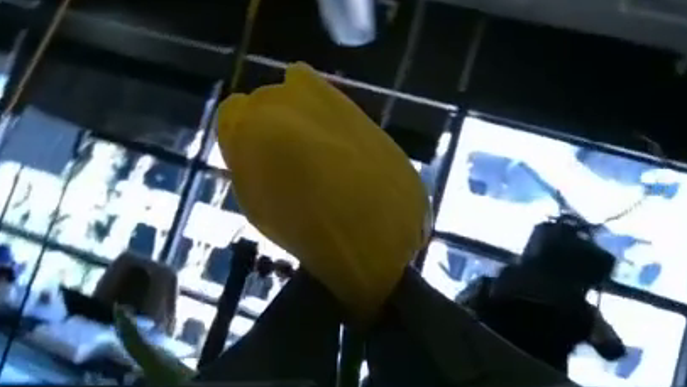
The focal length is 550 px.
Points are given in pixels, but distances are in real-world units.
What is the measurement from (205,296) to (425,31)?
89.09 inches

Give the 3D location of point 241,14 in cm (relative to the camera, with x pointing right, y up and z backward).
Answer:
(-71.2, 123.9, -371.4)

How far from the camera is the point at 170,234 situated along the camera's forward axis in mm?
3652

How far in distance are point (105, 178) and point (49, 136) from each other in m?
0.528

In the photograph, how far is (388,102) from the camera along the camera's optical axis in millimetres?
3572

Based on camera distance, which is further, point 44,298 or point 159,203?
point 159,203

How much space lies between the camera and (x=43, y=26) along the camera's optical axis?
149.00 inches

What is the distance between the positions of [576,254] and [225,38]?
3638mm

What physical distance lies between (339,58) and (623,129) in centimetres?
179.0

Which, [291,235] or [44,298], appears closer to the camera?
[291,235]

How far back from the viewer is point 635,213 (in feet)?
11.152

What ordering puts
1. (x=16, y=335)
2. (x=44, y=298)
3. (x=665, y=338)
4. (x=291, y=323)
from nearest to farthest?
(x=291, y=323), (x=16, y=335), (x=44, y=298), (x=665, y=338)

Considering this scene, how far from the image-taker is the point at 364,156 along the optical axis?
0.287ft

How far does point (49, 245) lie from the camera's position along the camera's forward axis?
368.7 centimetres

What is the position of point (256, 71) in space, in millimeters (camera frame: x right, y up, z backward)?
(-596, 825, -3664)

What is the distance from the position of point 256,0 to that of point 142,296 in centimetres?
213.4

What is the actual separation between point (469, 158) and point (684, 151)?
121.3 cm

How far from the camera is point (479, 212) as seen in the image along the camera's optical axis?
138.00 inches

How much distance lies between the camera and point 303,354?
0.213ft

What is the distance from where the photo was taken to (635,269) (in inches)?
132.95

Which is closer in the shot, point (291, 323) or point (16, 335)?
point (291, 323)

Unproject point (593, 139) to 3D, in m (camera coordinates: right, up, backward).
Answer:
(1.495, 0.328, -3.396)

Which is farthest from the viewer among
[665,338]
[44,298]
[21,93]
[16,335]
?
[21,93]
